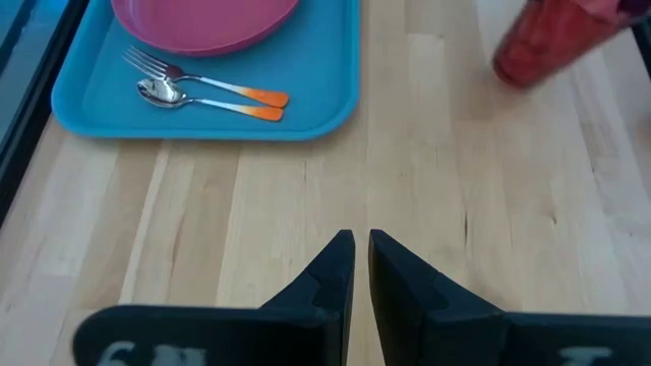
[request] Which way, and how far, should the hand shift sideways to be centered on the fork @ x=193, y=77, in cm? Round it.
[reply] Left 18 centimetres.
[request] Identify whether the end effector should move up or down in the wrist image to point at the fork @ x=193, y=77.
[reply] Up.
[request] Say whether the arm needs to shift left or right to align with the spoon @ x=203, y=102.
[reply] Left.
[request] How far away along the pointing direction is the spoon @ x=203, y=102 from the gripper fingertips, in cm? Round it.
[reply] 30 centimetres.
